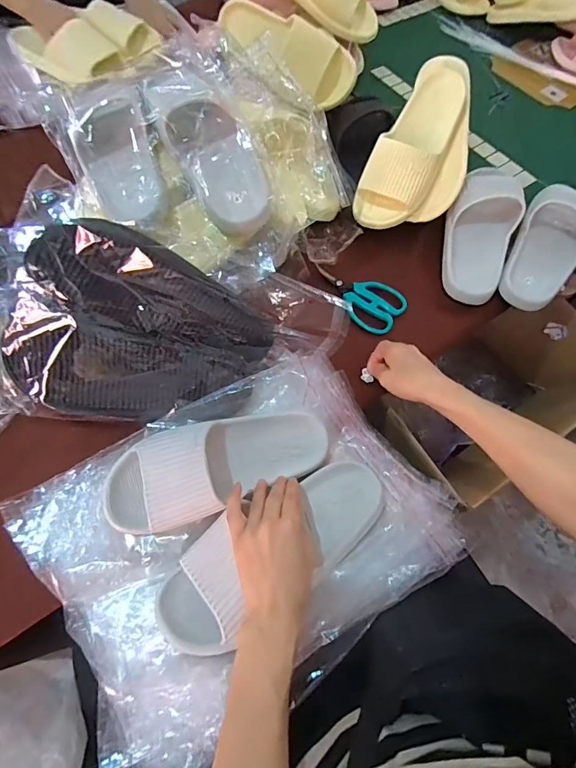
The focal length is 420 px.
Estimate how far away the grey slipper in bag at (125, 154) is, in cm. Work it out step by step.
Opposite edges: (97, 104), (138, 224)
Physical size ~ 15.9 cm
Size in pixels = sqrt((138 - 97)**2 + (224 - 104)**2) = 127 px
Depth = focal length * physical size / size in pixels = 420 * 15.9 / 127 = 52.6 cm
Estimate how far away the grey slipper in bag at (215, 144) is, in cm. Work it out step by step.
Opposite edges: (165, 70), (259, 229)
Physical size ~ 23.6 cm
Size in pixels = sqrt((259 - 165)**2 + (229 - 70)**2) = 185 px
Depth = focal length * physical size / size in pixels = 420 * 23.6 / 185 = 53.6 cm
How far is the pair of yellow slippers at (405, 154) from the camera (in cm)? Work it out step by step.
Opposite edges: (459, 58), (378, 230)
Physical size ~ 30.2 cm
Size in pixels = sqrt((459 - 378)**2 + (230 - 58)**2) = 190 px
Depth = focal length * physical size / size in pixels = 420 * 30.2 / 190 = 66.8 cm
